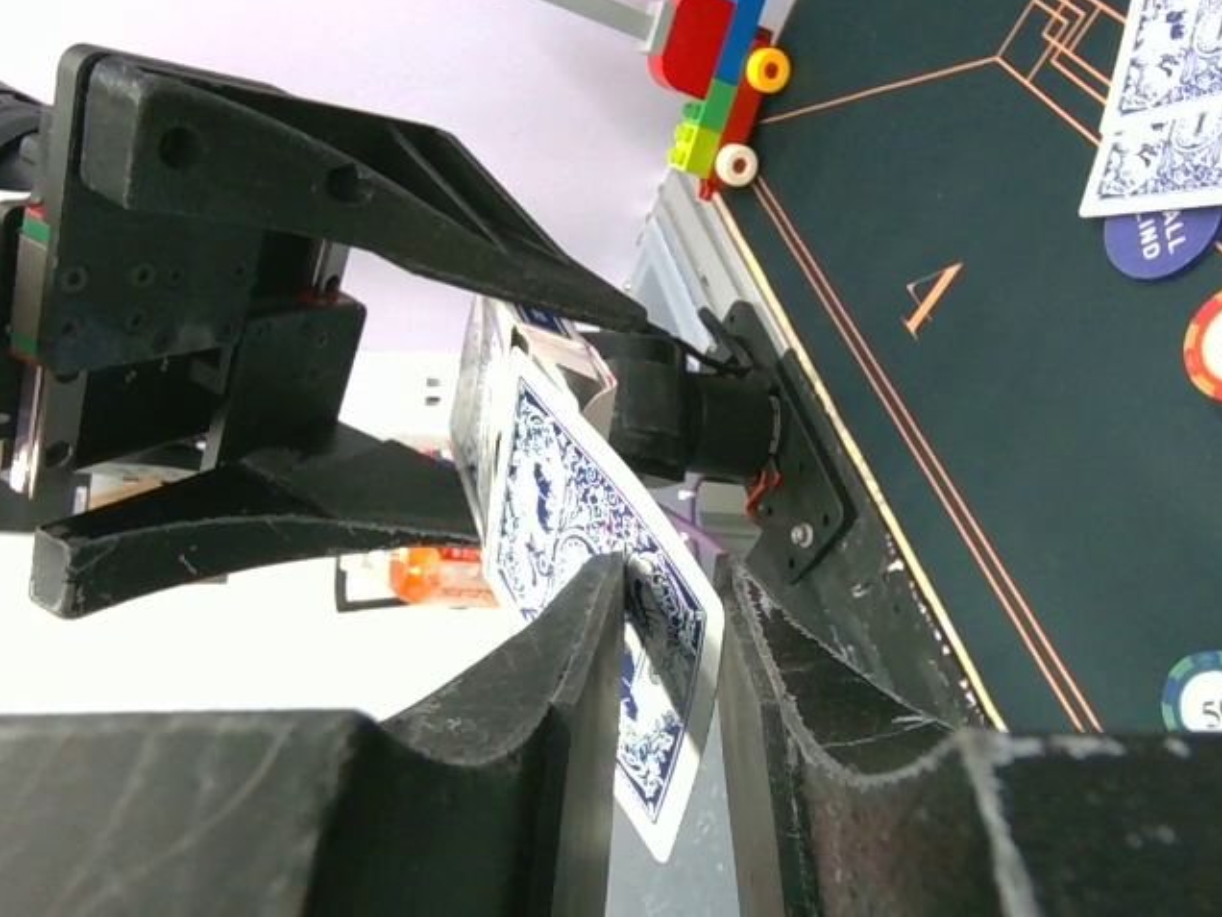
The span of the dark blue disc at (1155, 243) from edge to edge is twenty-five millimetres.
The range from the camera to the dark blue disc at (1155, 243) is three hundred thirteen millimetres.
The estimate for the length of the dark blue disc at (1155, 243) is thirty-nine millimetres.
